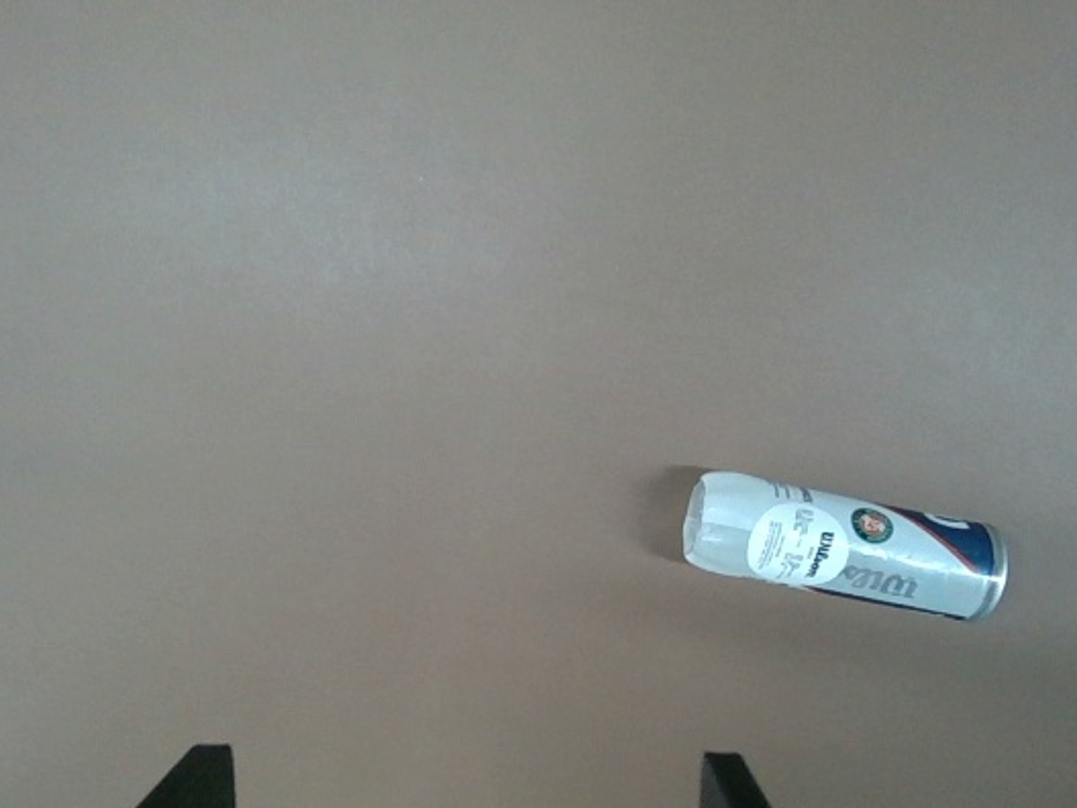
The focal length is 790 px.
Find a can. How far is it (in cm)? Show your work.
Location: (845, 545)
Edge pixels: (687, 515), (1007, 579)
Apparent size = sqrt((1007 - 687)**2 + (579 - 515)**2) = 326 px
Physical size ~ 22.5 cm
Depth = focal length * physical size / apparent size = 790 * 22.5 / 326 = 54.5 cm
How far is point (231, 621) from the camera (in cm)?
66.5
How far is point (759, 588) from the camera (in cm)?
63.2
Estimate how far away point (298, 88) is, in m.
0.58
